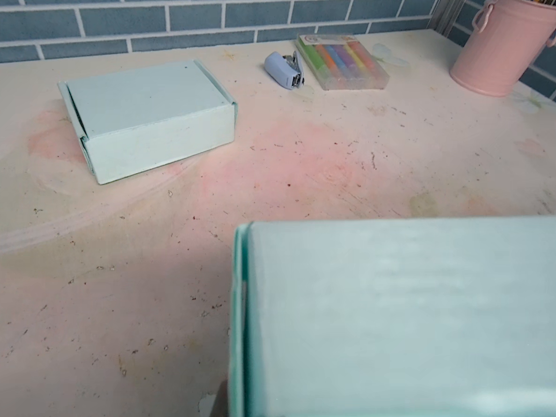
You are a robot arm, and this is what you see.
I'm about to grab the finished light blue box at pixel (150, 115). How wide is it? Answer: 15.6 centimeters
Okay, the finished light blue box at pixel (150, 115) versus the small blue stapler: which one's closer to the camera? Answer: the finished light blue box
